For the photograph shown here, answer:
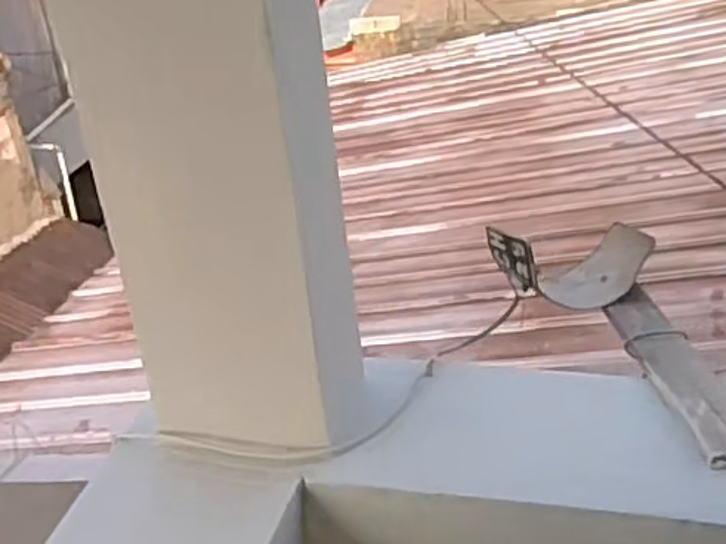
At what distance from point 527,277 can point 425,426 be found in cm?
24.7

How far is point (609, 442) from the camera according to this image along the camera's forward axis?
2.841ft

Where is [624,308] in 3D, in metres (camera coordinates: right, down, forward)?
(0.311, 0.043, 1.036)

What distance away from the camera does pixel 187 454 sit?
0.913m

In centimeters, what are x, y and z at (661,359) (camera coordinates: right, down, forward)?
(32.6, 9.6, 95.2)

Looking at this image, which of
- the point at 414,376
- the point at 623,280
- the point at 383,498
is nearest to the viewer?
the point at 383,498

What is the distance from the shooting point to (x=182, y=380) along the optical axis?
2.933 feet

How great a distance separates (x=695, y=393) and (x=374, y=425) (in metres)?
0.329

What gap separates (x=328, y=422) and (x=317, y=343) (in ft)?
0.289

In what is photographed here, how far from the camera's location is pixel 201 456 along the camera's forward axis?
91.5 centimetres

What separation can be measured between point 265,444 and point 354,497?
11.3 centimetres

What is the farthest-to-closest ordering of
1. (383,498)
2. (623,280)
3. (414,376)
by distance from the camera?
(623,280), (414,376), (383,498)

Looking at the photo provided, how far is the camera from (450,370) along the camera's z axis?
99.5cm

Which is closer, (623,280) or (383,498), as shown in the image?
(383,498)

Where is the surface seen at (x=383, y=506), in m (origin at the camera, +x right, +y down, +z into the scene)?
(0.020, 0.229, 0.848)

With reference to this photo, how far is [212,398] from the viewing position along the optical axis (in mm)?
902

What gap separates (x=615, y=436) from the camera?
0.875 metres

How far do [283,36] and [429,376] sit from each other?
1.347 ft

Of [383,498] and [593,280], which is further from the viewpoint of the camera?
[593,280]

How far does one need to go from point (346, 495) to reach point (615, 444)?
272 millimetres

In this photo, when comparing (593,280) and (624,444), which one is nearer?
(624,444)

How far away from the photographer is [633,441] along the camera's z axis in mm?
865

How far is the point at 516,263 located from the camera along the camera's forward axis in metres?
1.057
